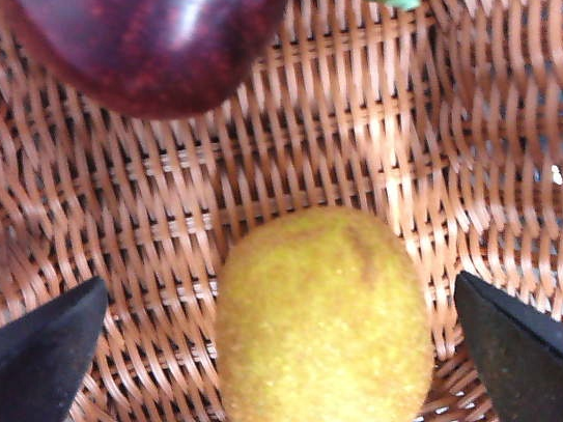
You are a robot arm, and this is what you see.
Operator: When swapping the yellow-brown fruit and the dark purple fruit at pixel (140, 7), which object travels toward the right of the frame: the yellow-brown fruit or the dark purple fruit at pixel (140, 7)?
Robot: the dark purple fruit
Operator: Of the two ends of the x-interval covering the yellow-brown fruit and the dark purple fruit at pixel (140, 7), which, right or left, is set by the yellow-brown fruit?
Robot: right
